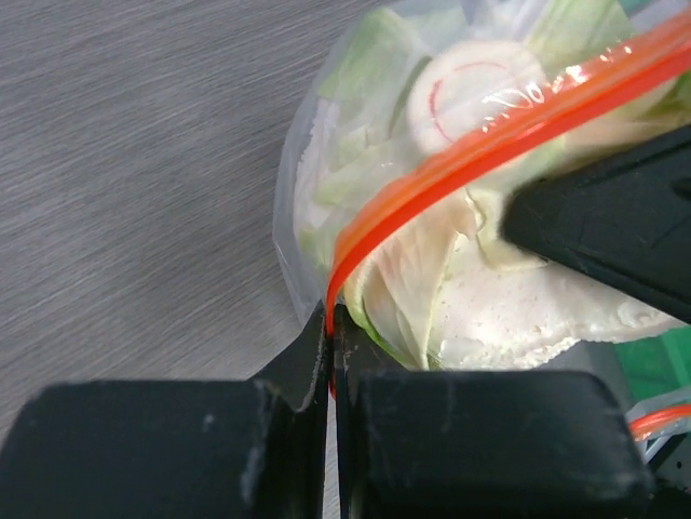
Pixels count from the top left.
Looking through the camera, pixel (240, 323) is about 28 cm away.
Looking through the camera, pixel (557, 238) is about 10 cm away.
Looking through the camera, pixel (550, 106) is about 9 cm away.
